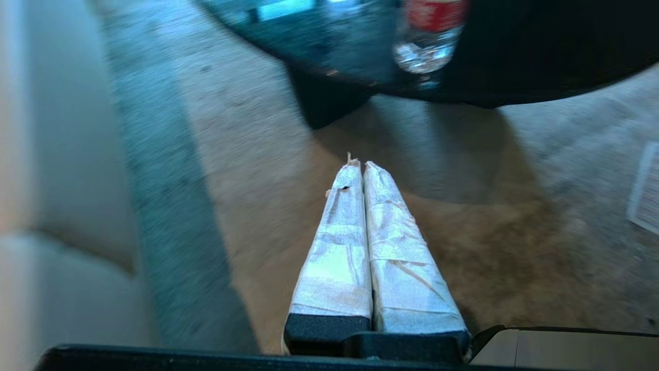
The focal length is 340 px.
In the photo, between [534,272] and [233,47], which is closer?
[534,272]

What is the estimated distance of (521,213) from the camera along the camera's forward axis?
0.864 metres

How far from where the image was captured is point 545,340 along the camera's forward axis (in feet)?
1.460

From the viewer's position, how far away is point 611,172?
2.920ft

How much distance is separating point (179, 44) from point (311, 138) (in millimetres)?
543

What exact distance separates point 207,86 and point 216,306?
0.629 m

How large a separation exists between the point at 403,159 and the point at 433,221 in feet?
0.601

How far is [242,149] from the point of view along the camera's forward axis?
90.4cm

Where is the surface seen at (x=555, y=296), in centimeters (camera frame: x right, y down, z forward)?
(52.5, 24.4, 76.9)

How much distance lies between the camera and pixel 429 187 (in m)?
0.880

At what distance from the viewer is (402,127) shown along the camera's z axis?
37.29 inches

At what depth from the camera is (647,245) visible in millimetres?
797

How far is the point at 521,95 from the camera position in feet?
1.360

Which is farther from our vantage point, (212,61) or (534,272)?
(212,61)

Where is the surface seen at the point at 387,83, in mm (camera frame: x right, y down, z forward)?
(73, -134, 414)

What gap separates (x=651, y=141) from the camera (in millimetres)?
908

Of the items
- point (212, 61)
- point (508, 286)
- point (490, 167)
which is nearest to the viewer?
point (508, 286)

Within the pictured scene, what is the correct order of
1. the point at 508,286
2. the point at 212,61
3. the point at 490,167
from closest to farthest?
the point at 508,286
the point at 490,167
the point at 212,61

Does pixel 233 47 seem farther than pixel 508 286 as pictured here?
Yes

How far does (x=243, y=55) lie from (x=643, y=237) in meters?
1.194

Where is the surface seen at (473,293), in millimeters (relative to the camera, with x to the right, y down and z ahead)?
(344, 245, 795)

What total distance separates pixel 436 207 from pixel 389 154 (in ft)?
0.616

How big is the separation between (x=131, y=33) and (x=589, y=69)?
121.2cm
